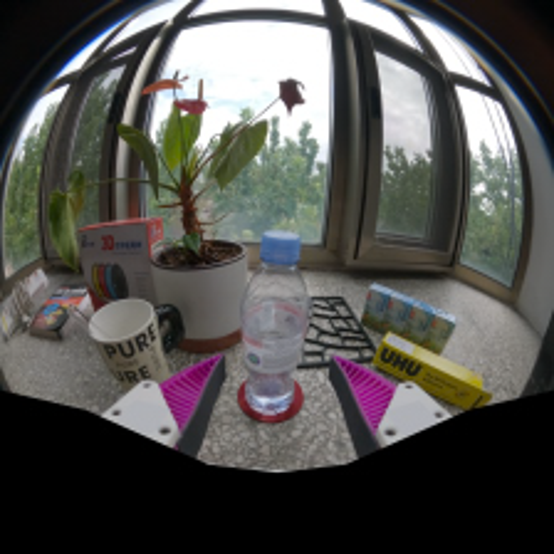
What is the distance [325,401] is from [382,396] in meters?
0.200

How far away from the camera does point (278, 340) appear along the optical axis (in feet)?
0.582

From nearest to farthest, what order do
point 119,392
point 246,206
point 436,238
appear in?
point 119,392 < point 246,206 < point 436,238

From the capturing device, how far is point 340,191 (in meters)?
0.644

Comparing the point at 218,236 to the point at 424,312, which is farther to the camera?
the point at 218,236

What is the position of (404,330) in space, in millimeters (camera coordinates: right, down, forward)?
(250, 106, 364)

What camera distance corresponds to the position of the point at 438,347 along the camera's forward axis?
12.13 inches

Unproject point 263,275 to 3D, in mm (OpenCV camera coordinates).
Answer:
(-11, 0, 177)

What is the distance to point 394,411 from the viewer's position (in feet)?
0.234

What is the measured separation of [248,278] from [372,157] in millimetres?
521

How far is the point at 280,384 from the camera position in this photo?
206mm

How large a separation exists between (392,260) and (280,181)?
45.9 centimetres

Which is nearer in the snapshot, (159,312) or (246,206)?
(159,312)

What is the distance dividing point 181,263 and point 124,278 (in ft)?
0.440

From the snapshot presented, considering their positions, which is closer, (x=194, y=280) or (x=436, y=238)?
(x=194, y=280)

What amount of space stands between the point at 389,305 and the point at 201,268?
0.344 metres

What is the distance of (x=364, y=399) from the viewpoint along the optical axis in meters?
0.093

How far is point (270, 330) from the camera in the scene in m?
0.174

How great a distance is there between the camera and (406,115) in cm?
53.9

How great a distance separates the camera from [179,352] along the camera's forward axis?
32.8cm

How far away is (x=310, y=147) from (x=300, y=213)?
23.4 cm

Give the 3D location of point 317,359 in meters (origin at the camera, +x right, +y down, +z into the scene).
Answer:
(0.067, 0.139, 0.338)

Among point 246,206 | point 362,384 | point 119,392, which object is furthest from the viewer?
point 246,206
